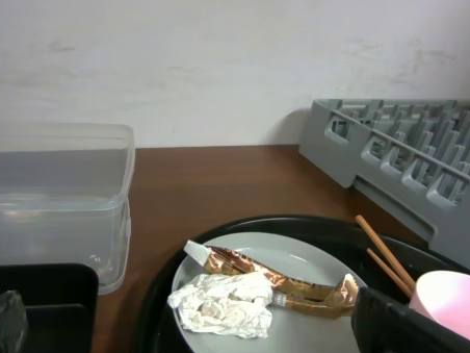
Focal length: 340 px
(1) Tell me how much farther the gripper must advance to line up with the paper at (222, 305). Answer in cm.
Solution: Roughly 13.6cm
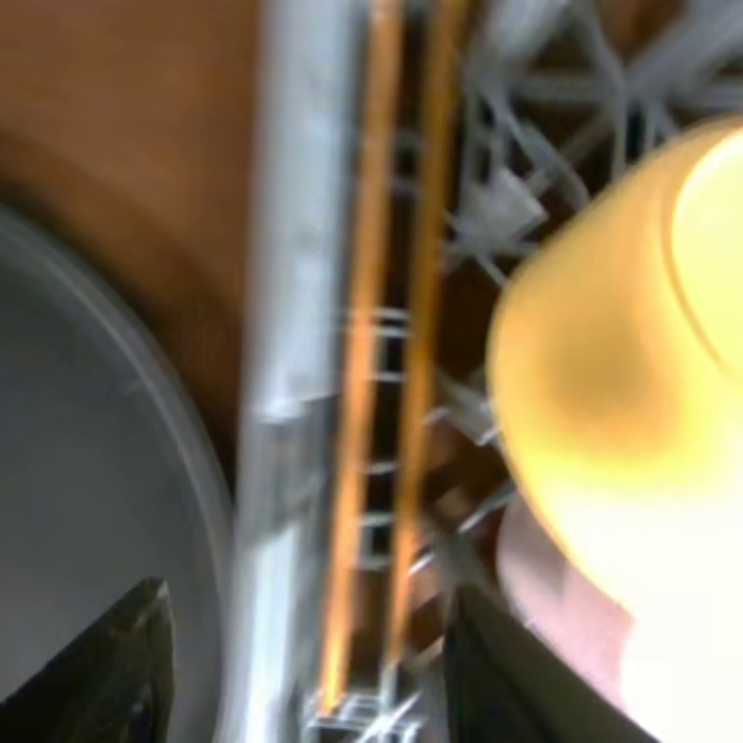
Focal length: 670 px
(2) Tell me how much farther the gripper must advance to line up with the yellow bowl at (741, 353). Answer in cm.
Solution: Roughly 2.8cm
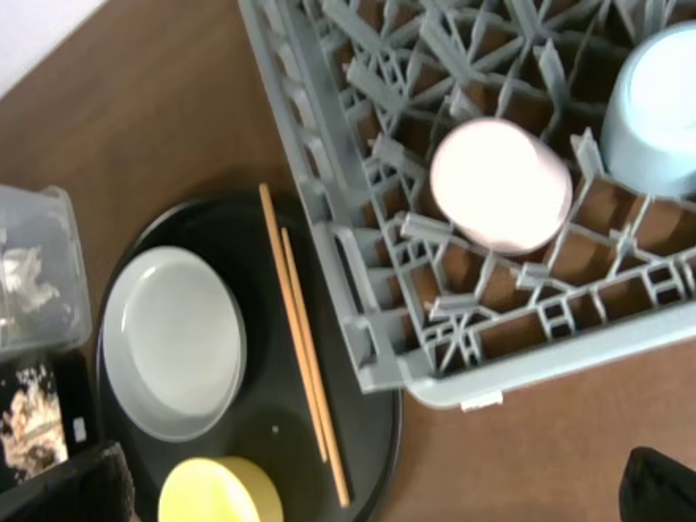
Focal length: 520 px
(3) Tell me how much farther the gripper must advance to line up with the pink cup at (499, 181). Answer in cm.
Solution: Roughly 19.9cm
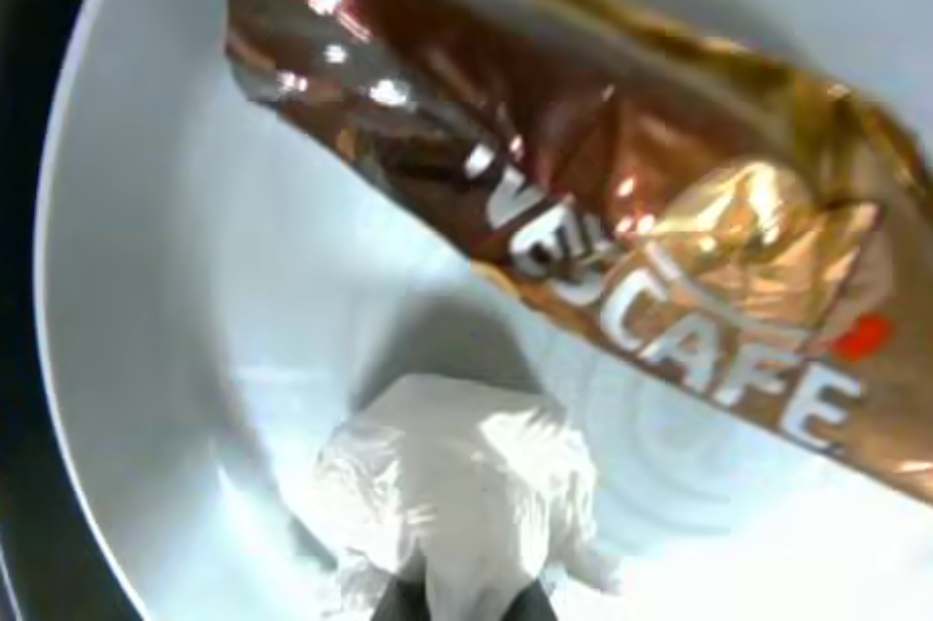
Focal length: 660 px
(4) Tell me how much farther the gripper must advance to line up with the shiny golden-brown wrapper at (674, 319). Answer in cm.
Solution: Roughly 1.4cm
